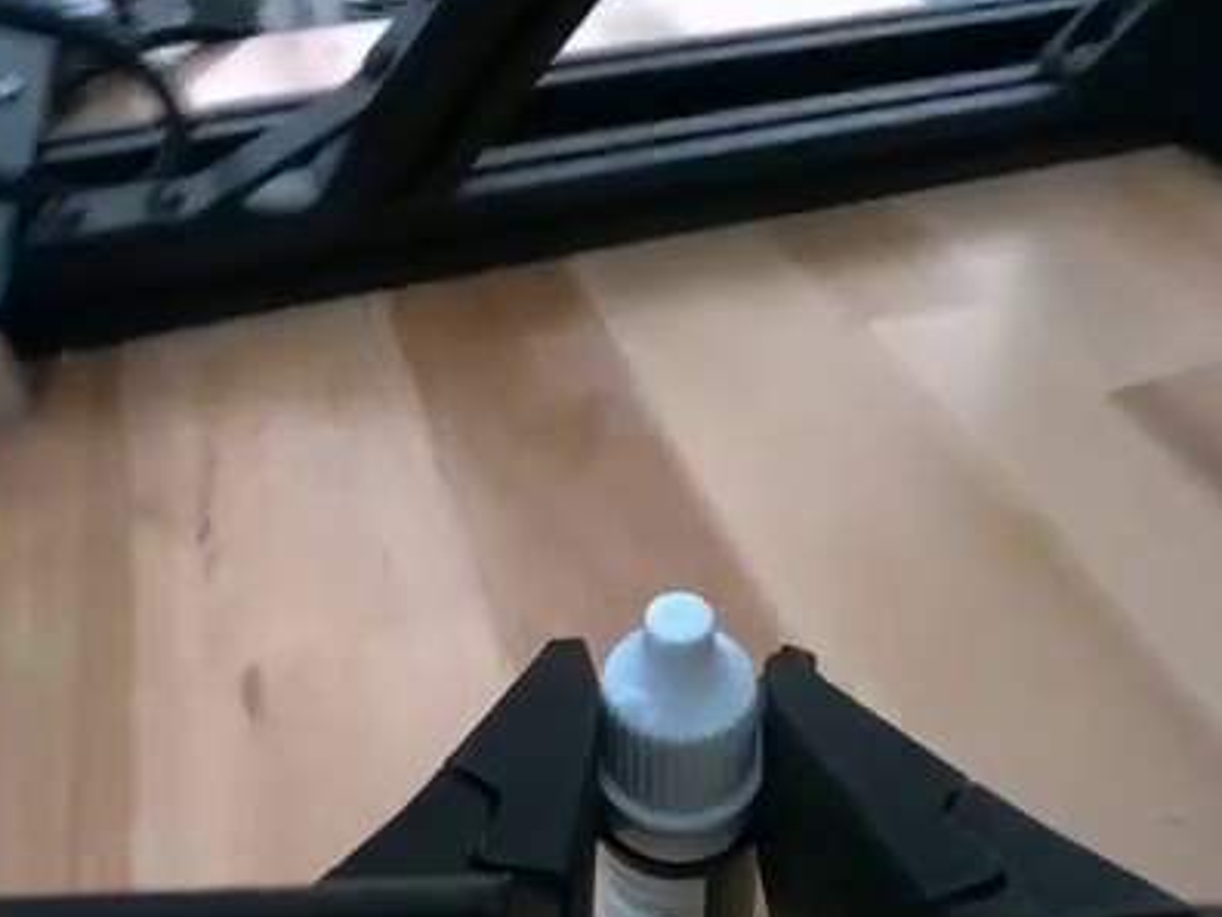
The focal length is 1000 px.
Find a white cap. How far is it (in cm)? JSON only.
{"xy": [683, 711], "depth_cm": 8.7}
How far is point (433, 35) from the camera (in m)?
0.20
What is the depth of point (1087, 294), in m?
0.23
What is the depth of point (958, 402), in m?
0.20
